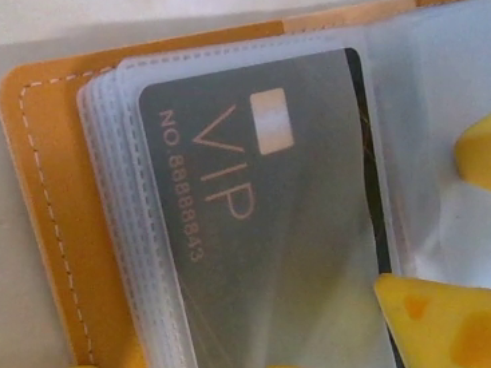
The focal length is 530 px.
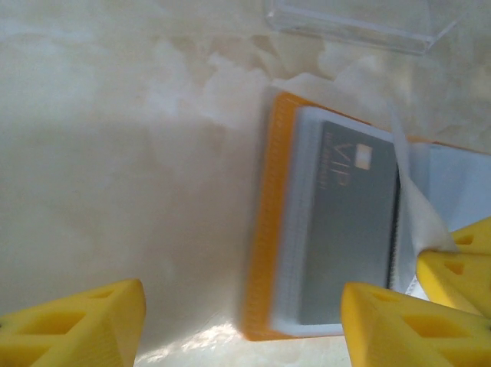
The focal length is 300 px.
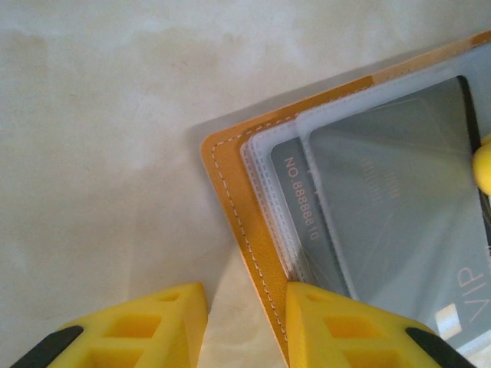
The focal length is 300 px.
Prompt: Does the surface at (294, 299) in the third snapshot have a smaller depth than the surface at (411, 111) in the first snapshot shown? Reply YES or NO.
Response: YES

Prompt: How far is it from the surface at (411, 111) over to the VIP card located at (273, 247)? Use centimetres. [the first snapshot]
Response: 4.8 centimetres

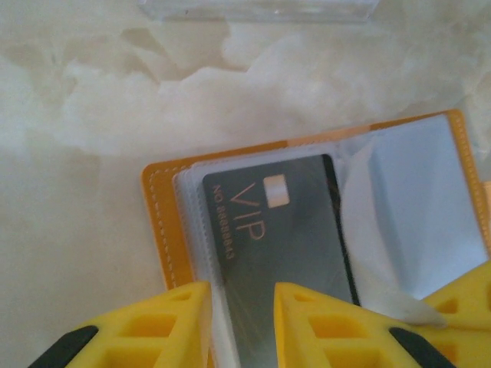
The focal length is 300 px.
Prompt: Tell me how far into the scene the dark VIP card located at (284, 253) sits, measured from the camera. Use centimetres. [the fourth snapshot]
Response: 10.7 centimetres

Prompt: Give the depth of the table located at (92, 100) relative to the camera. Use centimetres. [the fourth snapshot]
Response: 10.0 centimetres

